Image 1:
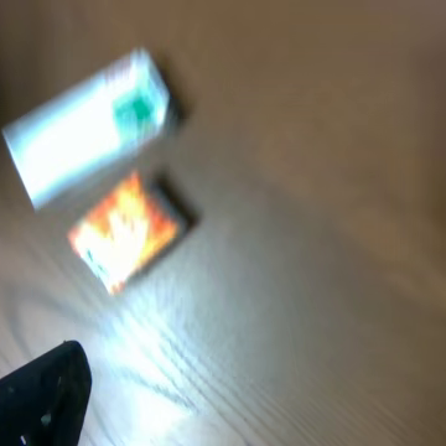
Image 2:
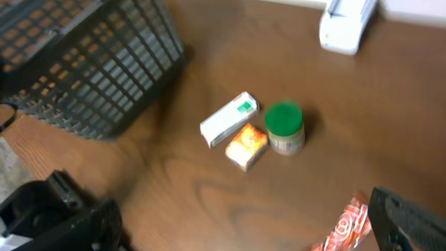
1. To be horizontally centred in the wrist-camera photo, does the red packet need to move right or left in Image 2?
left
